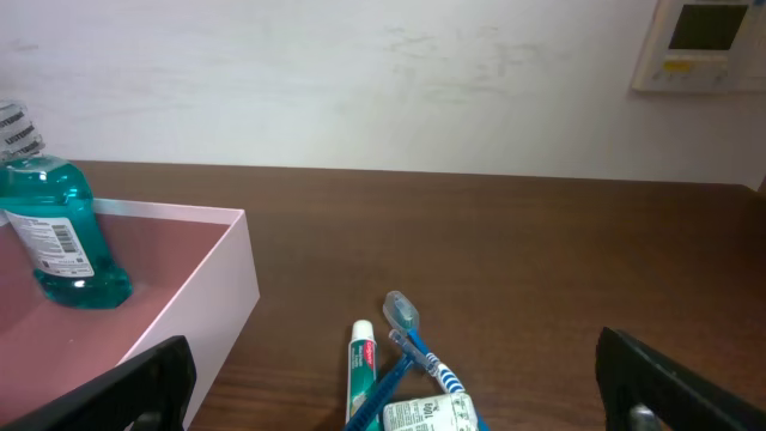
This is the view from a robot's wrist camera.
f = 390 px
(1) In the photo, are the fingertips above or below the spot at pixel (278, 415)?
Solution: The fingertips appear above the spot at pixel (278, 415) in the photo.
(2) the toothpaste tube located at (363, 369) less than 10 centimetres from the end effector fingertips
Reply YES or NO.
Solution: NO.
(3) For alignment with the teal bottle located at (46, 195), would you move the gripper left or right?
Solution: It's left for the teal bottle located at (46, 195).
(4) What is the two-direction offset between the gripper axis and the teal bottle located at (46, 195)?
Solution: Aligning the claw with the teal bottle located at (46, 195) in the end effector's frame takes 9.5 inches to the left and 1.3 inches down.
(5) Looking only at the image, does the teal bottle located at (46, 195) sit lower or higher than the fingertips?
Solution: The teal bottle located at (46, 195) is higher in the image.
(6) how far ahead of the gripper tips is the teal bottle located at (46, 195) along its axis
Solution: Roughly 7.2 inches.
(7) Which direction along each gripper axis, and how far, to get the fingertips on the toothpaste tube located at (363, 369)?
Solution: Move the gripper 0.5 inches to the left, 5.4 inches down and 5.0 inches forward.
